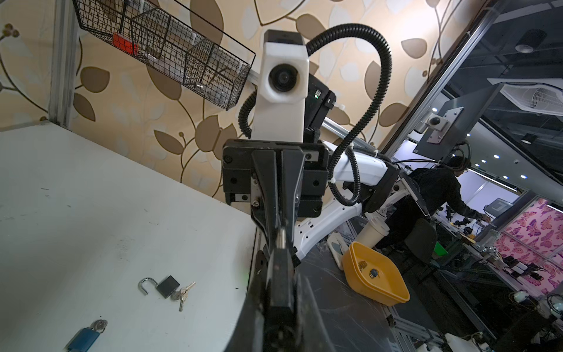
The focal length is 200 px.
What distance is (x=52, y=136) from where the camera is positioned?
1.830 feet

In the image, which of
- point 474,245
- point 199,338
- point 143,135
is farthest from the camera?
point 474,245

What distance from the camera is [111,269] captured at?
382 millimetres

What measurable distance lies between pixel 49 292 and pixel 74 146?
1.419ft

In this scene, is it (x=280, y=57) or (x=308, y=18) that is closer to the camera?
(x=280, y=57)

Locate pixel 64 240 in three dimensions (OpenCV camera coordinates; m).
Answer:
(-0.421, 0.118, 0.379)

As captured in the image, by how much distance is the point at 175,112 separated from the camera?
667 mm

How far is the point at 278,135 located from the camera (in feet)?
0.61

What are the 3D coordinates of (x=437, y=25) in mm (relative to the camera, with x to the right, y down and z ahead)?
(460, -414, 575)

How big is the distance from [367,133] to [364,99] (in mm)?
109

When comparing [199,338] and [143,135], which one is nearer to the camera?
[199,338]

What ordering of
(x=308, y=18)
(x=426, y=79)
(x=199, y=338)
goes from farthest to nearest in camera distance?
(x=426, y=79)
(x=308, y=18)
(x=199, y=338)

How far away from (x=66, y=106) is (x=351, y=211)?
930mm

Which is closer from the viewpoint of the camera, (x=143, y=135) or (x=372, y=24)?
(x=372, y=24)

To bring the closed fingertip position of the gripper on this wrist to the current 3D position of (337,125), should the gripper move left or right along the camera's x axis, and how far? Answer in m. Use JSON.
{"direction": "right", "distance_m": 0.191}

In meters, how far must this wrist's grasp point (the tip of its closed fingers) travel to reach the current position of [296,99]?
0.12

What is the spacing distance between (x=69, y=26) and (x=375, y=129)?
3.170ft

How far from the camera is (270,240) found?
11.8 centimetres

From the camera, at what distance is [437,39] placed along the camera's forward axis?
0.59 metres

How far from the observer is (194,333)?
1.211ft

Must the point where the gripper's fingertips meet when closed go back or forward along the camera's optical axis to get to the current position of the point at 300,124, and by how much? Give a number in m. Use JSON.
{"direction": "forward", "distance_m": 0.085}

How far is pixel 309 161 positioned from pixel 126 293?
16.56 inches

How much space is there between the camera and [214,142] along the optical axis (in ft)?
2.33

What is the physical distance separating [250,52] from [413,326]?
3.273 ft

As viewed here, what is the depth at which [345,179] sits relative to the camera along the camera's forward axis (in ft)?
1.28

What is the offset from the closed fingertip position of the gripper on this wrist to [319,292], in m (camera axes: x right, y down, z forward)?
(0.120, 0.285, 0.507)

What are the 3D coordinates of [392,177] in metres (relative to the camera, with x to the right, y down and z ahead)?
(0.255, 0.004, 0.447)
